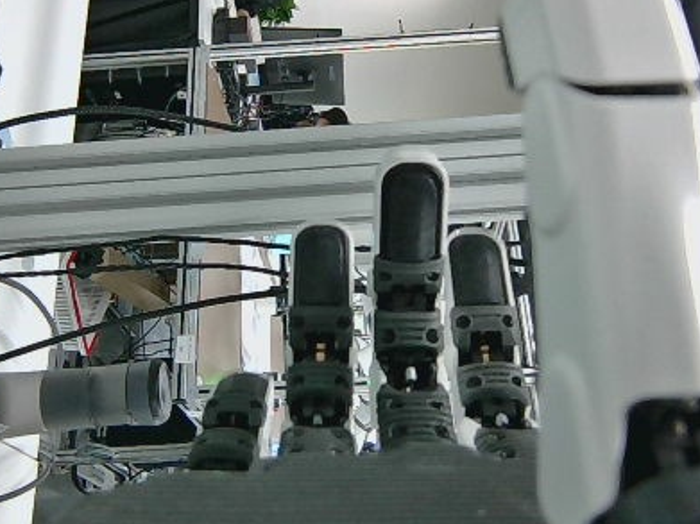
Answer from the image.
Prompt: Find the distance between pixel (545, 61) and the camera.
Response: 9.4 centimetres

Prompt: Compute the depth of pixel (645, 344) in camera coordinates.
Response: 8.3 centimetres

Prompt: I need to know: is pixel (18, 492) over 140 centimetres from the camera?
Response: no

Prompt: Can you tell how far pixel (496, 278) is from the camera?
Response: 24.1 centimetres

